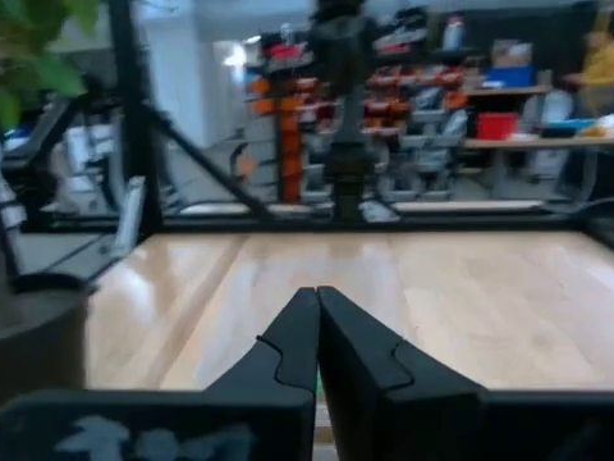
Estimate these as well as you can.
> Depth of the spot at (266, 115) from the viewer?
241 cm
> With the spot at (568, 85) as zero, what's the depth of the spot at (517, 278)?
-284 cm
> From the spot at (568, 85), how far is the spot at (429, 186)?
212 cm
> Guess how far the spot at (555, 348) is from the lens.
39 cm
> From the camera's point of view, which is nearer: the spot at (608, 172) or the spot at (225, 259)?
the spot at (225, 259)
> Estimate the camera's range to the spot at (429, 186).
209 cm
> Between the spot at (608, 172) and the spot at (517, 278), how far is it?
213 cm
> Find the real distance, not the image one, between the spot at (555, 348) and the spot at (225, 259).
41 cm
